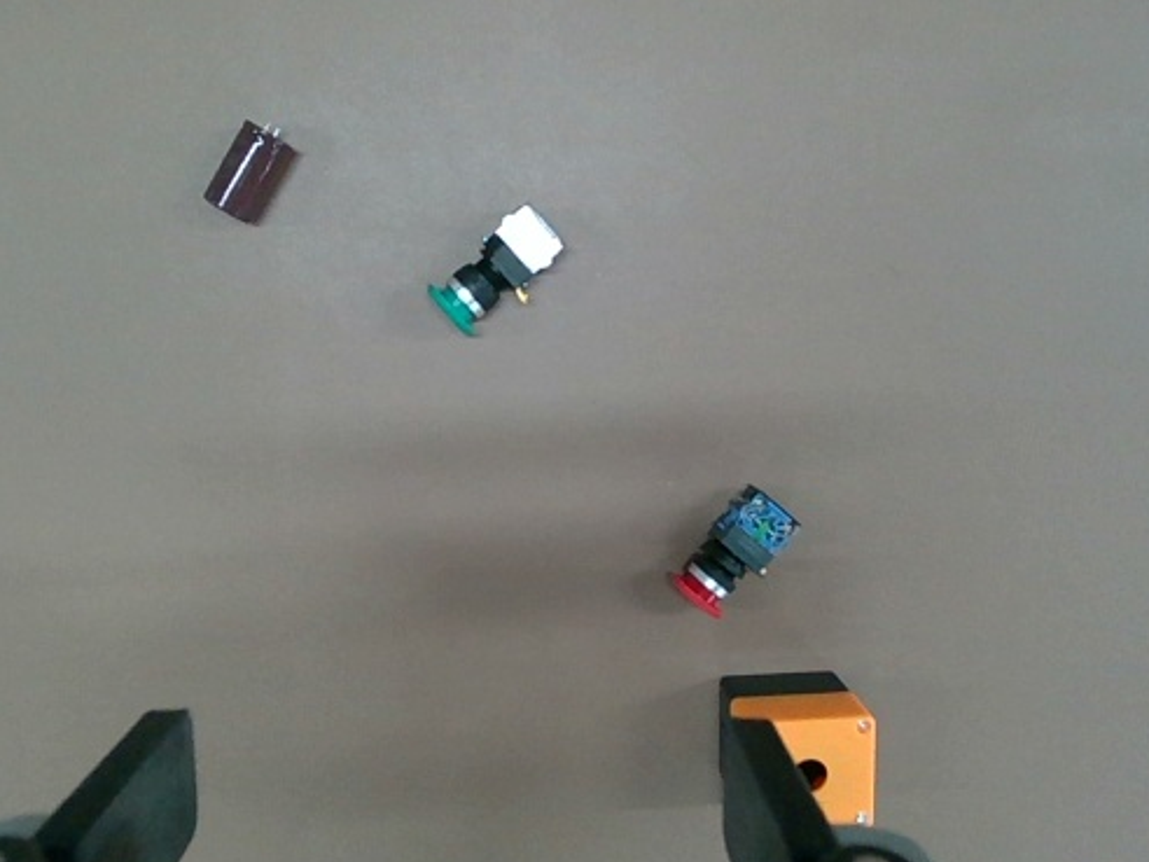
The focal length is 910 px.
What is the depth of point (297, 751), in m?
0.58
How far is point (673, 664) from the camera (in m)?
0.58
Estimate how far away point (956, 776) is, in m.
0.59
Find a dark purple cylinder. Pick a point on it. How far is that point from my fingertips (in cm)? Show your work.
Where the fingertips would meet: at (467, 736), depth ~ 16.4 cm
Dark purple cylinder: at (258, 160), depth ~ 50.7 cm
Ahead = object depth - fingertip depth = 50.7 - 16.4 = 34.3 cm
Right of the fingertips ~ -14.0 cm
Down from the fingertips ~ -19.9 cm
Straight-line distance = sqrt(ahead**2 + right**2 + down**2) = sqrt(34.3**2 + (-14.0)**2 + (-19.9)**2) = 42.1 cm
